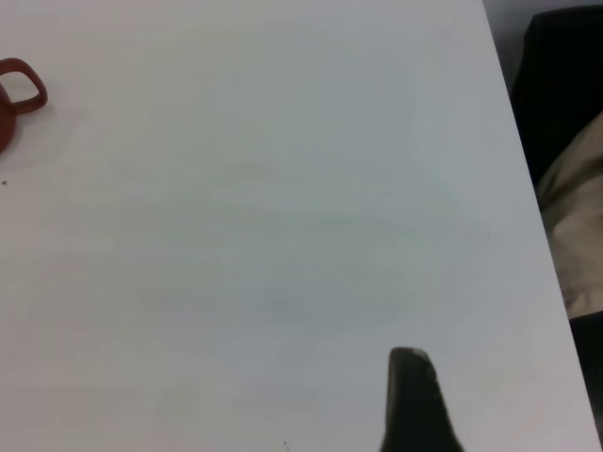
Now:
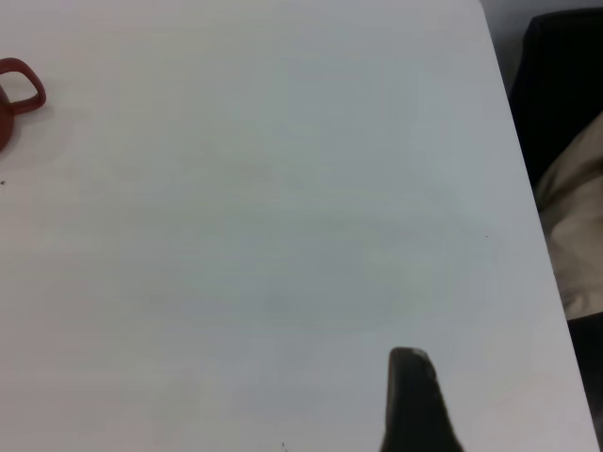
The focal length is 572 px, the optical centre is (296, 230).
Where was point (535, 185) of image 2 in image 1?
[537, 183]
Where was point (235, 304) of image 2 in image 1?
[235, 303]
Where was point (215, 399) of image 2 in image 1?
[215, 398]
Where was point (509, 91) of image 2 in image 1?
[510, 90]
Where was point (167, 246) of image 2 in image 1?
[167, 245]
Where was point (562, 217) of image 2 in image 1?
[563, 216]
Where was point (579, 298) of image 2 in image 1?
[582, 296]
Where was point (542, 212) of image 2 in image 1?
[543, 210]
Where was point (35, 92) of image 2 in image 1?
[36, 92]
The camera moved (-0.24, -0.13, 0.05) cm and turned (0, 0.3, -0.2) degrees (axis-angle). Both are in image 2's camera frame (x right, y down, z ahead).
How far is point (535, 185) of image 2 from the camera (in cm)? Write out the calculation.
In image 1: (537, 183)
Lens distortion: small
Without the rotation = (537, 183) rotated by (0, -0.3, 0.2) degrees = (534, 184)
Shift in x = 534 − 535 = -1 px, too small to triangulate
Depth by eye ≈ 82.5 cm
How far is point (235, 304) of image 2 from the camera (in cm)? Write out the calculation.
In image 1: (235, 303)
Lens distortion: small
Without the rotation = (235, 303) rotated by (0, -0.3, 0.2) degrees = (232, 303)
Shift in x = 232 − 235 = -3 px, too small to triangulate
Depth by eye ≈ 47.2 cm
